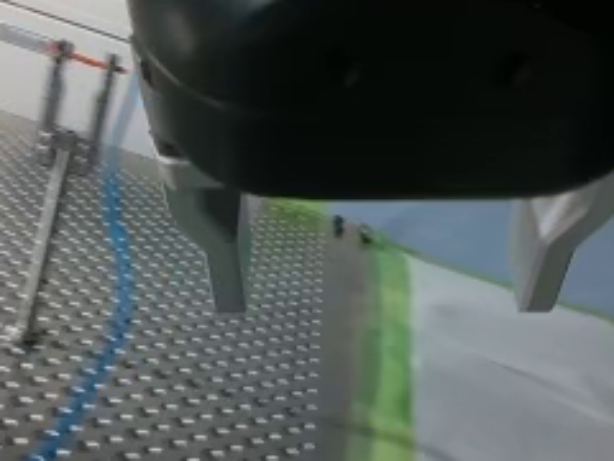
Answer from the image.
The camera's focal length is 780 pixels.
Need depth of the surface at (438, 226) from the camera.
38.5 in
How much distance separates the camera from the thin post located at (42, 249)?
16.8 in
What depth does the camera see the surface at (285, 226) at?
29.8 in
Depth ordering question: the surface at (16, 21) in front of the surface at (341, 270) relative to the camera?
No
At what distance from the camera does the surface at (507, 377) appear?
24.5 in
